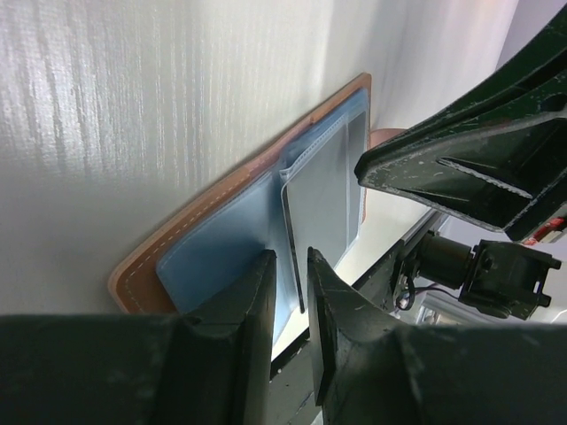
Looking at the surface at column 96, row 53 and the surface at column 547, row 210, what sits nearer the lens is the surface at column 96, row 53.
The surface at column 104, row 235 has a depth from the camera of 8.8 cm.
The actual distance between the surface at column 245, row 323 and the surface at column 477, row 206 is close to 15.5 cm.
